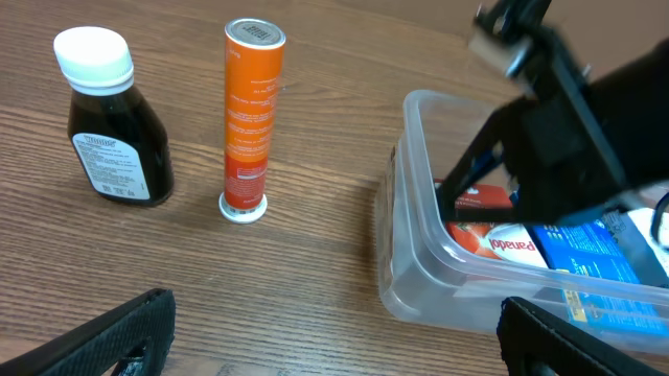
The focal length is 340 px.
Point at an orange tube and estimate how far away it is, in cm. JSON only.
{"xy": [254, 37], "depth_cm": 15.2}
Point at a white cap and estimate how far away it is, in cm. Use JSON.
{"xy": [91, 50], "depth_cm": 15.6}
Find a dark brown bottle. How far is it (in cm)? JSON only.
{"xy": [117, 135], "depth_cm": 18.3}
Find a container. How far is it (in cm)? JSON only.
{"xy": [444, 286], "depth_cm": 15.8}
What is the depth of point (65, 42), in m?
0.16
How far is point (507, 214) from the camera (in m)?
0.18
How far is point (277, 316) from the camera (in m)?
0.21
